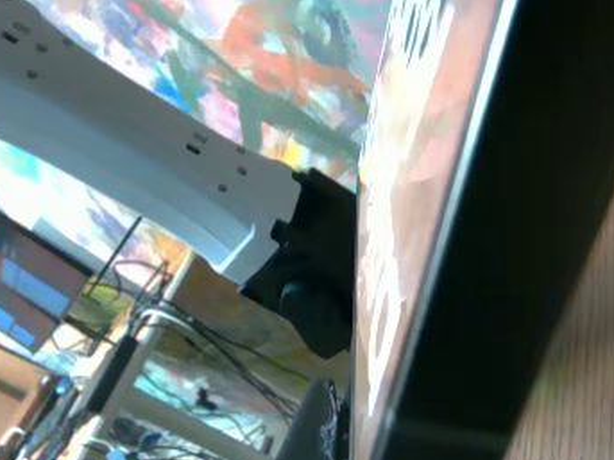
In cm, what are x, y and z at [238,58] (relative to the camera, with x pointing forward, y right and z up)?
(104.1, -12.0, 31.0)

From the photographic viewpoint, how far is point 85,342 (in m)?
2.237

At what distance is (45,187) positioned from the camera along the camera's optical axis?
1.560 m

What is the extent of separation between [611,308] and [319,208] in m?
0.176

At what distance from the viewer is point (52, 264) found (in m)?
1.555

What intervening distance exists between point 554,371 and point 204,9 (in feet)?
2.775

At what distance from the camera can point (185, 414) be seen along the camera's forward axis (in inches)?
59.57

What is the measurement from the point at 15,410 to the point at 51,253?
242.8cm

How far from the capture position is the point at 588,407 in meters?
0.302

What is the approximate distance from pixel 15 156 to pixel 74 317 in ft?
2.660

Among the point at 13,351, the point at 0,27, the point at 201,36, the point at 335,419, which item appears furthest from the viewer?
the point at 13,351

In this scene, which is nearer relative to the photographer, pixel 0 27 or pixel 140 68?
pixel 0 27

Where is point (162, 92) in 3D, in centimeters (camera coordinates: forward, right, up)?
(117.8, -28.9, 27.9)

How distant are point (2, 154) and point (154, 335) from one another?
2.011ft

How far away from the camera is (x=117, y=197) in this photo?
0.313m

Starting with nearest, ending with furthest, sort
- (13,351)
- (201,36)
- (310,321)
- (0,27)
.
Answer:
1. (0,27)
2. (310,321)
3. (201,36)
4. (13,351)

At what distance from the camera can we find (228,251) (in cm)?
32.9

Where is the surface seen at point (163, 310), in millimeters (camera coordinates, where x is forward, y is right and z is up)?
(1474, -350, -197)

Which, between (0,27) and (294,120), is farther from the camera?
(294,120)

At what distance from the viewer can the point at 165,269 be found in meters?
1.577

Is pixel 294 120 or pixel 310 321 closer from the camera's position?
pixel 310 321

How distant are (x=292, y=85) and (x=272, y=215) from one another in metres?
0.769

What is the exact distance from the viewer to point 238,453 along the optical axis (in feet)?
5.215
